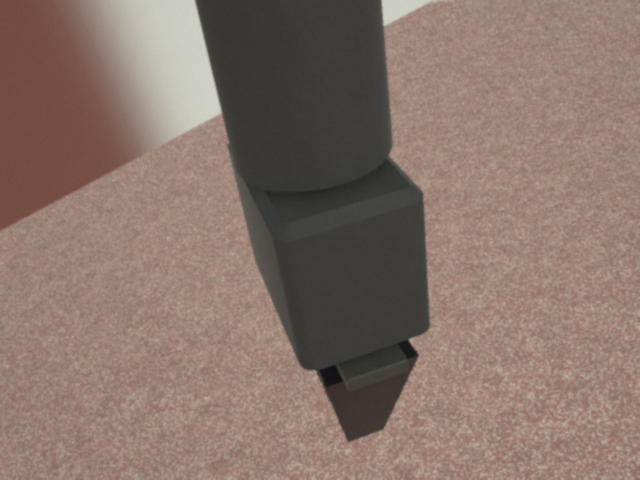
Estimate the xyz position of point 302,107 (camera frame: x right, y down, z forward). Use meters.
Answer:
(-0.005, -0.037, 0.182)

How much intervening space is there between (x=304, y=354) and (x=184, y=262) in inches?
99.61

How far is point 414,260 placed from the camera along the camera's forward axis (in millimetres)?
209

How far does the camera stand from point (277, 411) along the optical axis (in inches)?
70.60

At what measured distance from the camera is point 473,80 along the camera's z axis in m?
3.56

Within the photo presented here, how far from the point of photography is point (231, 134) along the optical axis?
20.1cm

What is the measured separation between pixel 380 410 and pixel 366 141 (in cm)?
12.1

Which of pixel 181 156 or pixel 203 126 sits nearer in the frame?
pixel 181 156

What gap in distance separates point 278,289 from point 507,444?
4.664 ft

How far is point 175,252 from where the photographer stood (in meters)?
2.79

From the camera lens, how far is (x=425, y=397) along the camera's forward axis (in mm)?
1687

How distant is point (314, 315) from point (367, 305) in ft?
0.06

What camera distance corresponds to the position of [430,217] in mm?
2450

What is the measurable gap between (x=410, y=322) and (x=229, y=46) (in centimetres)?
10.7

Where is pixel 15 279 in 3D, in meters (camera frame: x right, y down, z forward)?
(-1.385, 0.180, 3.004)

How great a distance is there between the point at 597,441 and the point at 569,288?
0.56m

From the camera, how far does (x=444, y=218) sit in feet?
7.93

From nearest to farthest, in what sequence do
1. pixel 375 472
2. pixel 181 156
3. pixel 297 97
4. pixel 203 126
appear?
1. pixel 297 97
2. pixel 375 472
3. pixel 181 156
4. pixel 203 126

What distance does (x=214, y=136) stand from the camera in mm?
3973

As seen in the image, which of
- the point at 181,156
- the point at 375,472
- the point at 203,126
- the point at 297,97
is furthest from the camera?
the point at 203,126

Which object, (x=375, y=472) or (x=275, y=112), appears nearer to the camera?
(x=275, y=112)

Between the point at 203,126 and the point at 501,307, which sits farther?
the point at 203,126

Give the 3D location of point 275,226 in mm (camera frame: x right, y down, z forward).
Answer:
(-13, -4, 194)
